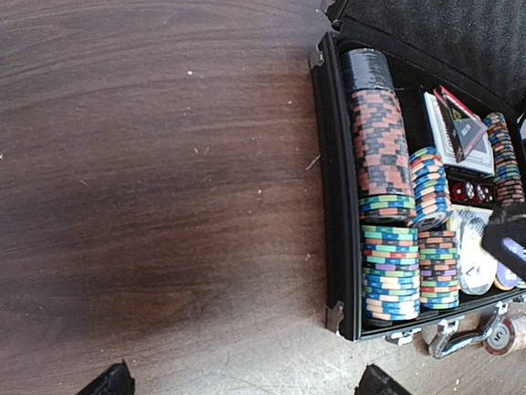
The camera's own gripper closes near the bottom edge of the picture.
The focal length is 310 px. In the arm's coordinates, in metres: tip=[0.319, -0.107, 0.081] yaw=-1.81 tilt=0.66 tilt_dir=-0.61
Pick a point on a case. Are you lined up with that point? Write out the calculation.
Case: at (399, 29)
Where the gripper would land if lowered vertically: (208, 343)
Gap right in the picture ≈ 0.133 m
Gap up in the picture ≈ 0.224 m
Picture right, in the arm's axes = (cos(yaw), sin(yaw)) = (cos(-1.81), sin(-1.81)) = (-0.237, -0.972)
Picture up, in the arm's axes = (-sin(yaw), cos(yaw)) = (0.972, -0.237)
Move = gap right × picture right + gap up × picture up = 0.133 × (-0.237, -0.972) + 0.224 × (0.972, -0.237) = (0.186, -0.182) m
Target = tip + move = (0.319, -0.107) + (0.186, -0.182) = (0.505, -0.289) m
Length of the move = √(0.186² + (-0.182)²) = 0.260 m
Lined up (within 0.02 m)? 0.260 ≥ 0.02, so no
